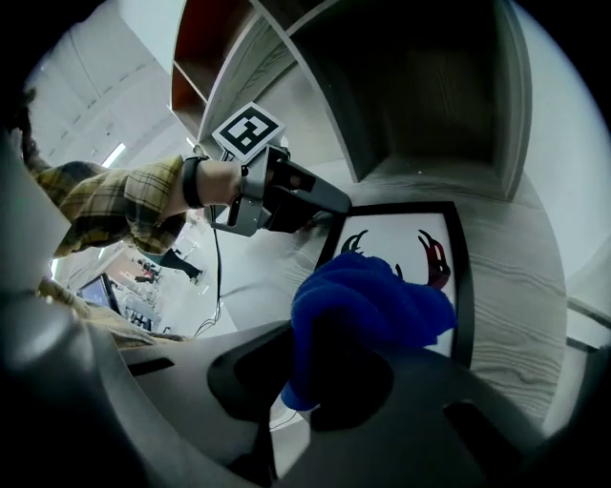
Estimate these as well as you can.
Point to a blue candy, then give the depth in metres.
blue candy not found
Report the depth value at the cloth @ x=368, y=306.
0.095 metres
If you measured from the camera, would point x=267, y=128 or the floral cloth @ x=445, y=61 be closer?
can't see any floral cloth
